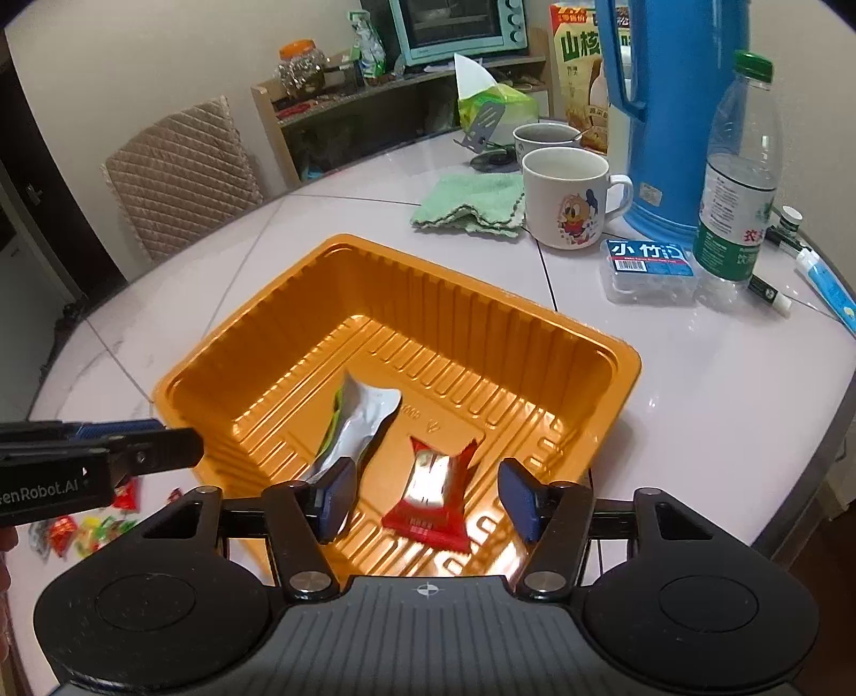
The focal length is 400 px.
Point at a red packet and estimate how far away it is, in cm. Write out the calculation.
Pixel: (433, 492)
Endpoints: (424, 544), (433, 448)
Apparent size = sqrt((433 - 424)^2 + (544 - 448)^2) = 96 px
Real size: about 5.6 cm
Distance from the camera = focal length * real size / apparent size = 400 * 5.6 / 96 = 23.3 cm
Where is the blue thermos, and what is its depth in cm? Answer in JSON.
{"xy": [674, 107], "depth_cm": 25.1}
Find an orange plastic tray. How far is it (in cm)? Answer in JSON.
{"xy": [428, 299], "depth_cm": 29.2}
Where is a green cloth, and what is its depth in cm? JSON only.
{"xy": [471, 206], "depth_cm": 39.2}
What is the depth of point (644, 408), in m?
0.255
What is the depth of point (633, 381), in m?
0.194
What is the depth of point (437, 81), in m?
1.063
